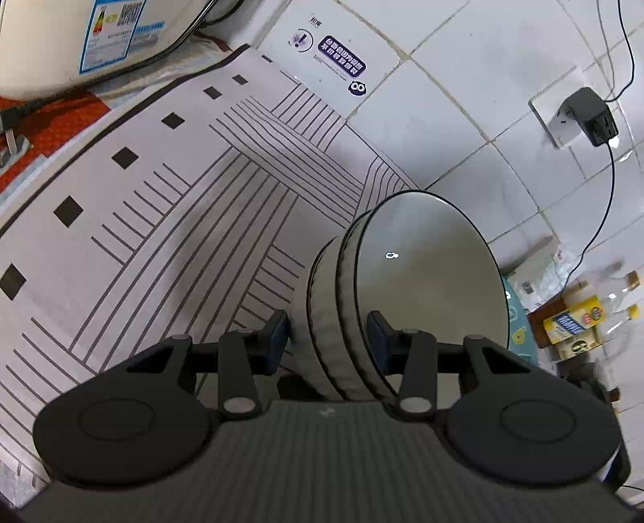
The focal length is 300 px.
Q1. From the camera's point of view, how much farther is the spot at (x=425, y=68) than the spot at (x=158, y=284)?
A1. 138 mm.

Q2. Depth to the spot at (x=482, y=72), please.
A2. 271 mm.

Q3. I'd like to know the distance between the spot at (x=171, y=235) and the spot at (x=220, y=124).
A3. 116 mm.

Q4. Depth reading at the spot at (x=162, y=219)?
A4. 170 mm.

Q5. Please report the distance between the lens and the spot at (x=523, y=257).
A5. 448 mm.

